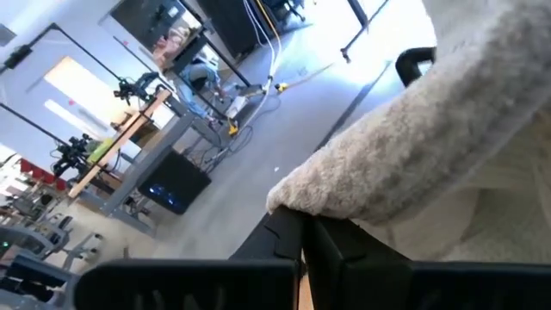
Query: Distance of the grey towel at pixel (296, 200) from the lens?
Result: 0.087 m
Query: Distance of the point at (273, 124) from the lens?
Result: 2.659 m
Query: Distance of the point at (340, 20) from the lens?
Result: 3.208 m
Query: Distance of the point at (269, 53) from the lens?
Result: 3.985 m
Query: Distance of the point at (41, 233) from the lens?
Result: 3.373 m
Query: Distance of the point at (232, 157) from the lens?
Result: 2.788 m
